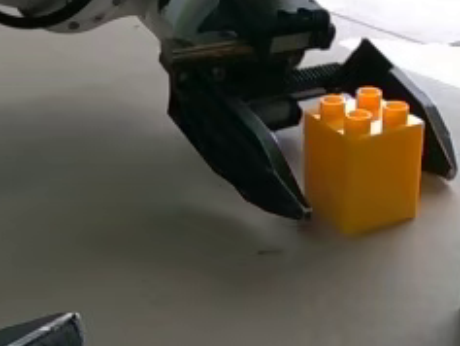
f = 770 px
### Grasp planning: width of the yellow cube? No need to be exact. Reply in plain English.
Somewhere near 4 centimeters.

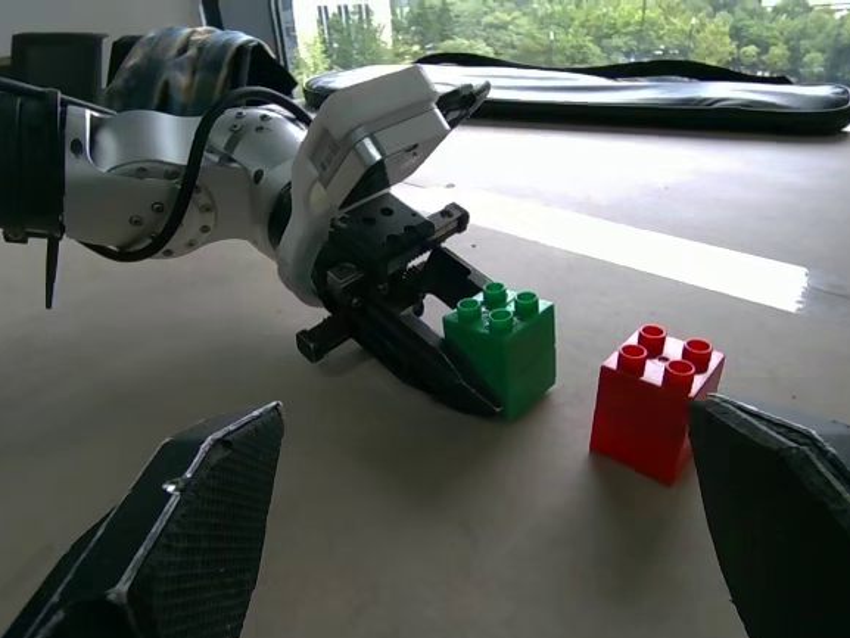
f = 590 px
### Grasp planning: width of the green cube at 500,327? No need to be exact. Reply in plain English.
Somewhere near 4 centimeters.

